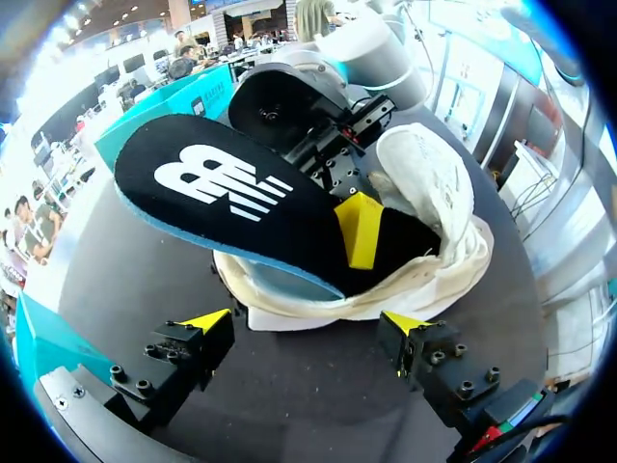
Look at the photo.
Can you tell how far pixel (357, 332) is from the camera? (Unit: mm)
Its depth is about 175 millimetres.
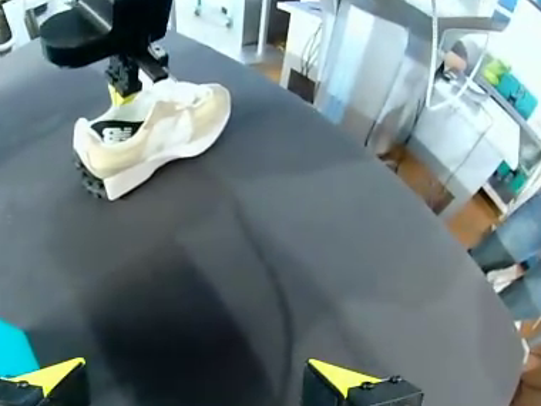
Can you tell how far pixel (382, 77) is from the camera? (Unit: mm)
Its depth is about 774 millimetres.
